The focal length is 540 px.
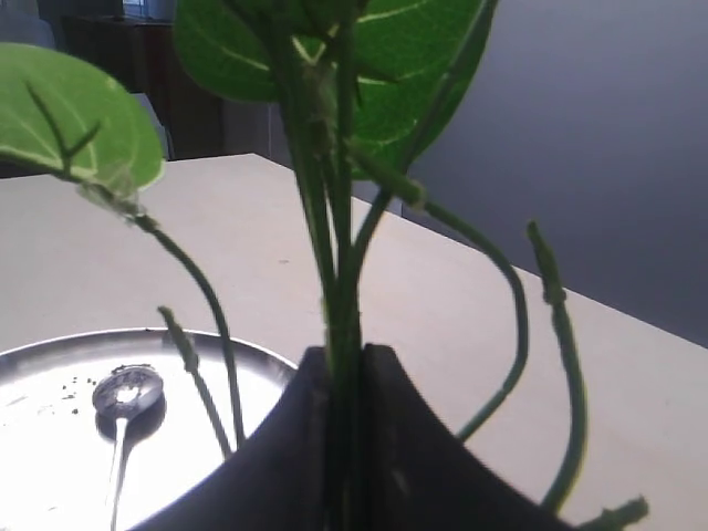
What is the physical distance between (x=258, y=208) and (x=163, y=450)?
1.309 feet

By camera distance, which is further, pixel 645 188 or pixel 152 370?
pixel 645 188

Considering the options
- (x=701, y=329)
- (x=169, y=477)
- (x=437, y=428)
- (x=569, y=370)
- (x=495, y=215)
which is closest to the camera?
(x=437, y=428)

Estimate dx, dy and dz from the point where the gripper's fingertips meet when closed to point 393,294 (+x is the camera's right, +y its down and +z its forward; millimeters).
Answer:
(36, 12, 353)

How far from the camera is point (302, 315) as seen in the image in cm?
42.9

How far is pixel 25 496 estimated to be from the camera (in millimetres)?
249

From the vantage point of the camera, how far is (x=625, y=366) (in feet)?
1.282

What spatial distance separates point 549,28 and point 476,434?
2.227ft

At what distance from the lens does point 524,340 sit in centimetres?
40.1

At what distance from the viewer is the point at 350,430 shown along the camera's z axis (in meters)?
0.104

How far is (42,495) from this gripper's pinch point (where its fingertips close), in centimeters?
20.8

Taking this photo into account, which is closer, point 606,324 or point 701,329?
point 606,324

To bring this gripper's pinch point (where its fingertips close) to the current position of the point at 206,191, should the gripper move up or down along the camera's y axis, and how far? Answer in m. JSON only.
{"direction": "up", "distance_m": 0.099}

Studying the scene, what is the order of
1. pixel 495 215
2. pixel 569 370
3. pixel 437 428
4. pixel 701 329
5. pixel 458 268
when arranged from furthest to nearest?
pixel 495 215, pixel 701 329, pixel 458 268, pixel 569 370, pixel 437 428

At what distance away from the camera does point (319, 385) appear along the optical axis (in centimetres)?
9.7

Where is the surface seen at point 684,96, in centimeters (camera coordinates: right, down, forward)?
(40.7, -18.1, 67.6)

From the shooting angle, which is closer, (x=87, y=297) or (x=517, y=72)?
(x=87, y=297)

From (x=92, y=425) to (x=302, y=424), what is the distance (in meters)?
0.251

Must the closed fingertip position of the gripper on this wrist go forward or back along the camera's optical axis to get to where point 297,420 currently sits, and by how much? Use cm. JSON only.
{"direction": "back", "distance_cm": 3.5}

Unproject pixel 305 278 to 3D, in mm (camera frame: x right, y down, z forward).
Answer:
(-42, 30, 488)

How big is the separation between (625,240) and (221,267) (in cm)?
58.1

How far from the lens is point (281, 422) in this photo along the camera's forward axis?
0.280 feet

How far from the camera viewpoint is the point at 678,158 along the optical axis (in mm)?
697

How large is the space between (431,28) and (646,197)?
0.722m

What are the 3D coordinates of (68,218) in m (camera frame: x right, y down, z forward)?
(-0.306, -0.028, 0.591)

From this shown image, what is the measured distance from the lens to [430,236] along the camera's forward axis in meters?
0.596

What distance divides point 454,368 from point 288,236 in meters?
0.259
